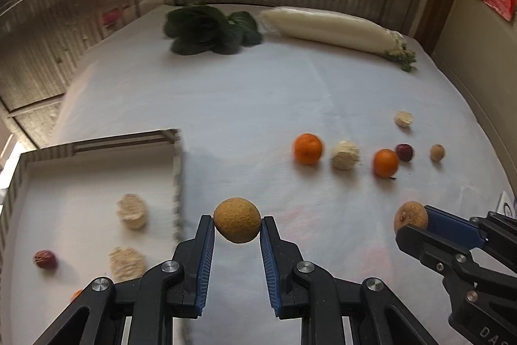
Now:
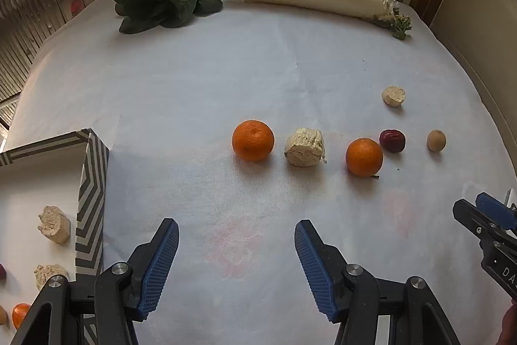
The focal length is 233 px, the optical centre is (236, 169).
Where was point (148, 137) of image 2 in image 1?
[219, 143]
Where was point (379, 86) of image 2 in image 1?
[392, 111]
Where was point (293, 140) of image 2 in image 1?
[338, 149]
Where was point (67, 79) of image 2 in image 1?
[124, 88]
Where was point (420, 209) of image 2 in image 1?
[428, 204]
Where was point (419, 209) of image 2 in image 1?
[427, 203]
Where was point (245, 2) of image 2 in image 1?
[282, 36]
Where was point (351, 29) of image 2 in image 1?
[367, 63]
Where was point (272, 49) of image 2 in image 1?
[309, 80]
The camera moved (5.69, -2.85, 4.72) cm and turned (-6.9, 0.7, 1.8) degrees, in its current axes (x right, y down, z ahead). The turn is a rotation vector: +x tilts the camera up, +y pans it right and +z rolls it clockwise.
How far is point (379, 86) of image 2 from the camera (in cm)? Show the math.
Same point in image 1: (392, 111)
Lens distortion: too large to triangulate
Depth by eye ≈ 23.0 cm
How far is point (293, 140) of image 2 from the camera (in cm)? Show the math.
Same point in image 1: (338, 149)
Lens distortion: too large to triangulate
Depth by eye ≈ 16.7 cm
